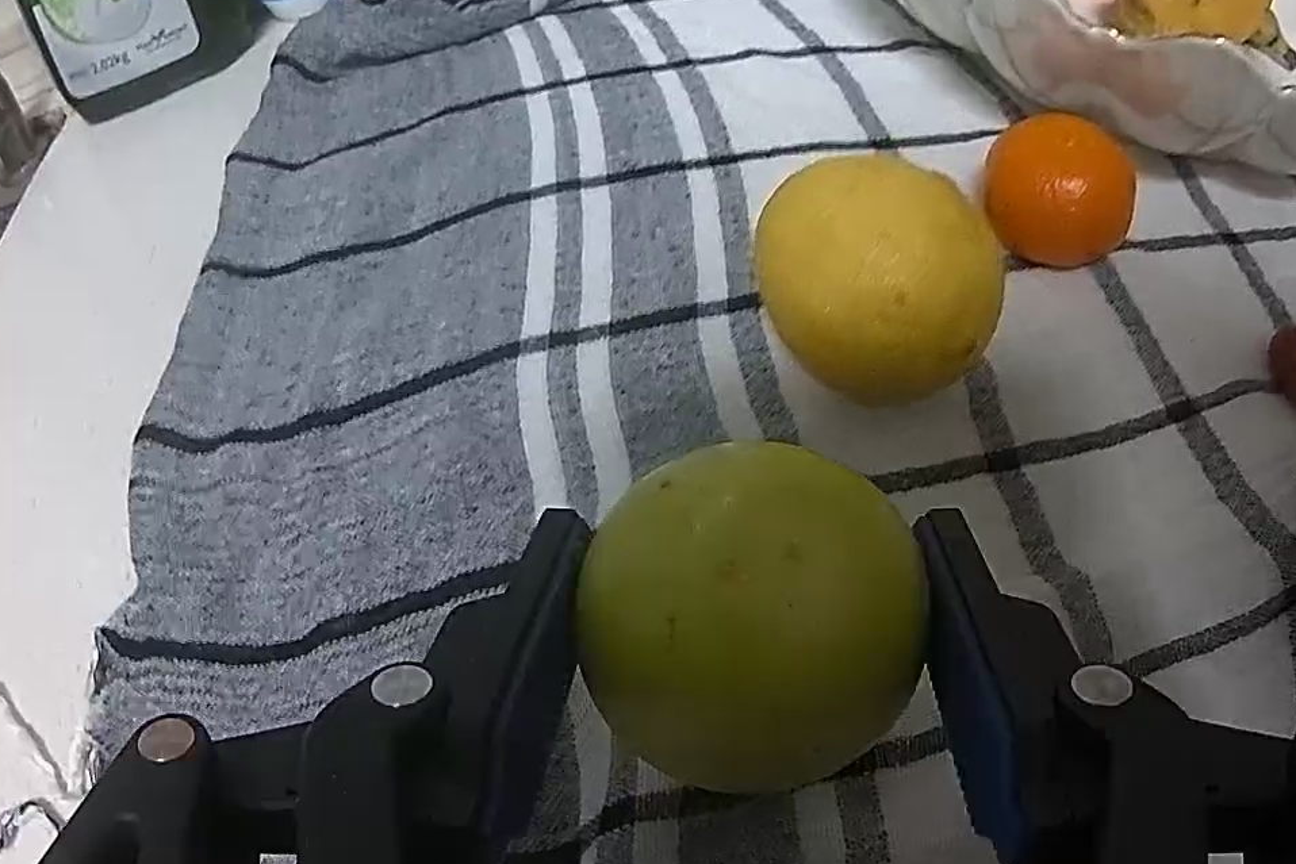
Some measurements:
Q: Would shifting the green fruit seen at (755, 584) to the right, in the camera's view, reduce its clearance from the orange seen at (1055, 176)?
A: yes
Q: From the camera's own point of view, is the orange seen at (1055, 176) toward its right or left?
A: right
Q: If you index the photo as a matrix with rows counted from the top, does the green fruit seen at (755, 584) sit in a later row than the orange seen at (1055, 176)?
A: yes
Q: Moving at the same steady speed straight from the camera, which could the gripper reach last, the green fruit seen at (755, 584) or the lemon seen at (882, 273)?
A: the lemon
